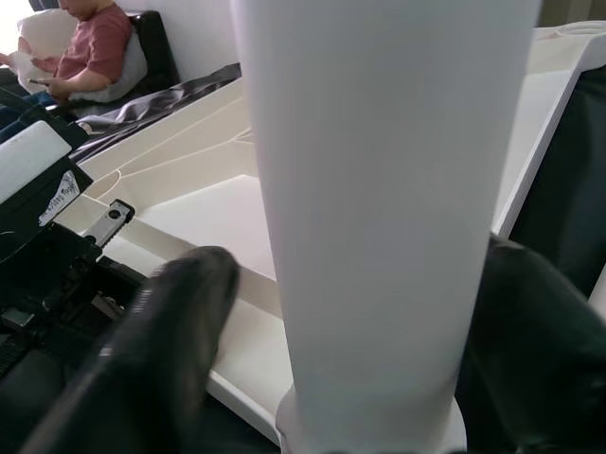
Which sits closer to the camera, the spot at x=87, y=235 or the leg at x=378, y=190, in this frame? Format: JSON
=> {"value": "leg at x=378, y=190"}
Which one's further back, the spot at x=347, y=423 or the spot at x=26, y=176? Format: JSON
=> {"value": "spot at x=26, y=176"}
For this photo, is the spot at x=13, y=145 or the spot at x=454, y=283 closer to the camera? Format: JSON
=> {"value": "spot at x=454, y=283"}
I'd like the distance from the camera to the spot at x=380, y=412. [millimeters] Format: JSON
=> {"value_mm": 75}
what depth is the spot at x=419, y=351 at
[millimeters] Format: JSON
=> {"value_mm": 68}
